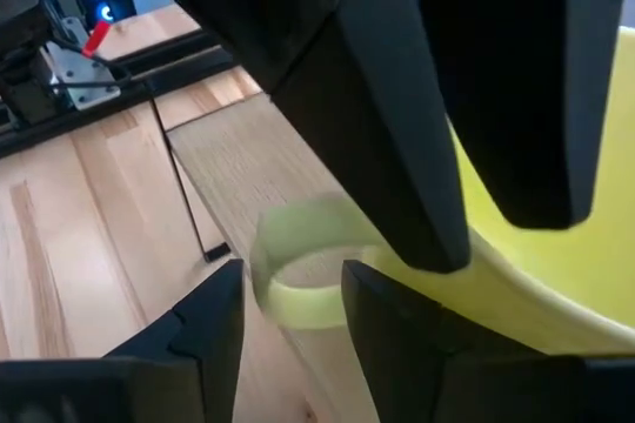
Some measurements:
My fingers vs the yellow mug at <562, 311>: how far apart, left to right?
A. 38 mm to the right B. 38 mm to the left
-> A
